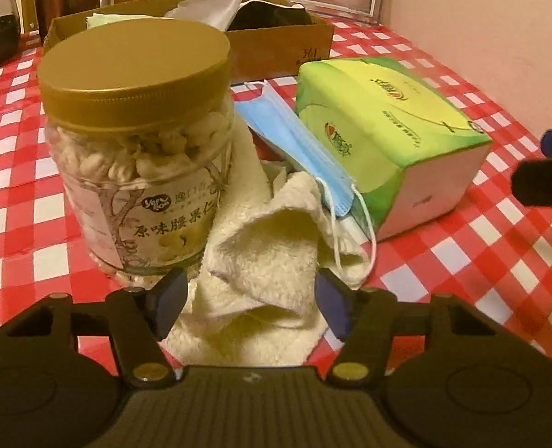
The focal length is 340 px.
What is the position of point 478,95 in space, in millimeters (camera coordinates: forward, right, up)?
(427, 313, 186)

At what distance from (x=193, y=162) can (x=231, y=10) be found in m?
0.272

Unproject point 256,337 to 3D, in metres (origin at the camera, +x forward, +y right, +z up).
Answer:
(0.183, -0.010, -0.064)

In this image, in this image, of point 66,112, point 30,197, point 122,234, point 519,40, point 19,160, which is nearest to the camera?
point 66,112

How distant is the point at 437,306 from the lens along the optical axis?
89 millimetres

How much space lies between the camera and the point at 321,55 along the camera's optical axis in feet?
1.234

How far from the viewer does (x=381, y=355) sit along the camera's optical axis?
70 millimetres

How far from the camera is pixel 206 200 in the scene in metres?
0.165

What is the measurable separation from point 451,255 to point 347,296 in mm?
167

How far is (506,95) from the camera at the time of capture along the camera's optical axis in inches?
16.00

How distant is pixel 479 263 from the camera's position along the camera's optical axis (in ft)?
0.762

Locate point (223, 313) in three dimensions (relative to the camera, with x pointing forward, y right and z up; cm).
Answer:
(15.6, -2.4, -4.3)

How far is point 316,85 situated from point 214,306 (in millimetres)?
170

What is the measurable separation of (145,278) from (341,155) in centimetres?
15.3

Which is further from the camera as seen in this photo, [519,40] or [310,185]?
[519,40]

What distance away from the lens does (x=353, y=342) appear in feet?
0.247

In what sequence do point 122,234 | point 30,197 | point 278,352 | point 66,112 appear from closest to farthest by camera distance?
point 66,112 < point 122,234 < point 278,352 < point 30,197

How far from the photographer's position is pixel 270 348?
182mm

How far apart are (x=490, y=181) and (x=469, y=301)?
155 millimetres

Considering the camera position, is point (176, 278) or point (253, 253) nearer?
point (176, 278)

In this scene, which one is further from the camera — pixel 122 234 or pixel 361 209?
pixel 361 209

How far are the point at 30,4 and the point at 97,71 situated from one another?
1.017m

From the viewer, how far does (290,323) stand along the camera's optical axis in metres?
0.183
